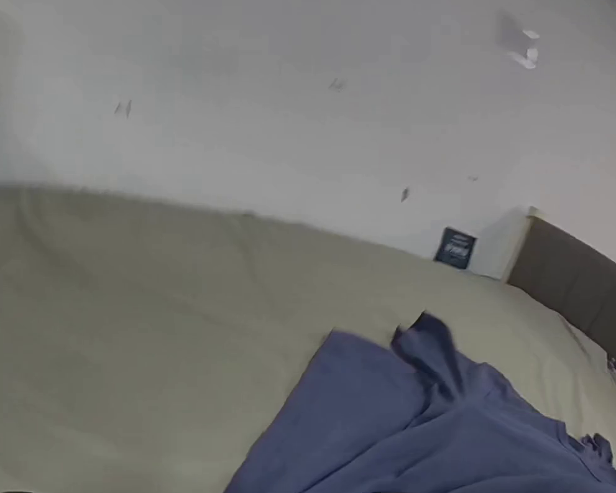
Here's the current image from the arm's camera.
The camera sees the spot at x=52, y=215 at a depth of 65 cm.
The camera sees the spot at x=170, y=38 at a depth of 95 cm.
The camera sees the spot at x=54, y=238 at a depth of 54 cm.
The camera sees the spot at x=500, y=204 at a depth of 141 cm.
The camera sees the spot at x=171, y=177 at a depth of 108 cm.
The camera sees the spot at x=133, y=348 at a depth of 34 cm.
